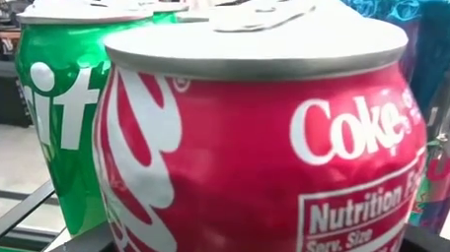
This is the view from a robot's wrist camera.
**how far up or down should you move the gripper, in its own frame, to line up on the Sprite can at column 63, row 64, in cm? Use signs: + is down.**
-4.9

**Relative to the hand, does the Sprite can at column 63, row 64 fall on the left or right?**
left

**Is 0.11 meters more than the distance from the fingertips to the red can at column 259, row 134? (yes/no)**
Yes

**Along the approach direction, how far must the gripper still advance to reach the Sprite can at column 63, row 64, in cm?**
2.5

